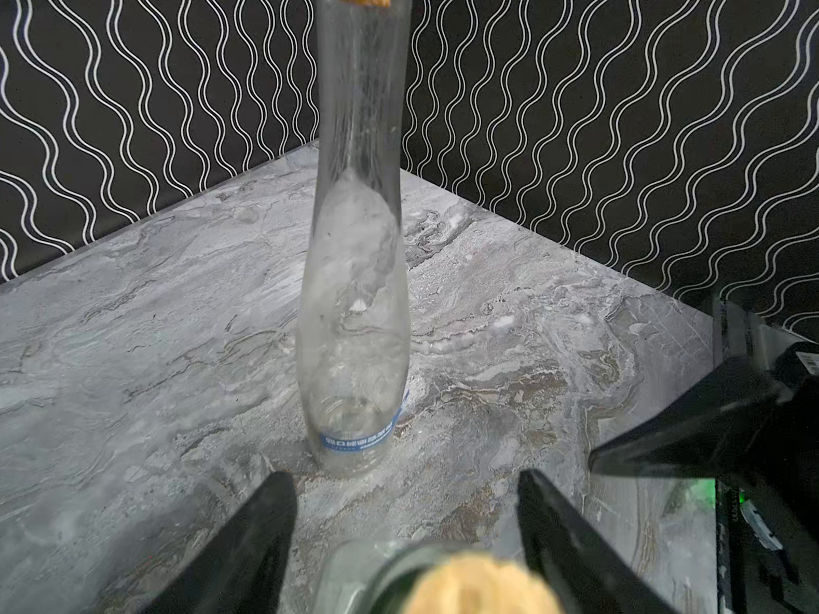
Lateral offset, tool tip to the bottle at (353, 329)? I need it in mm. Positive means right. -29
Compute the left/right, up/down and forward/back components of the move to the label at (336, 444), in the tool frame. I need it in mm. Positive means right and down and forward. [-51, 106, 108]
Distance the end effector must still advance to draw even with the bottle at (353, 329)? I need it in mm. 87
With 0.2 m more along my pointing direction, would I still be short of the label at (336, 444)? No
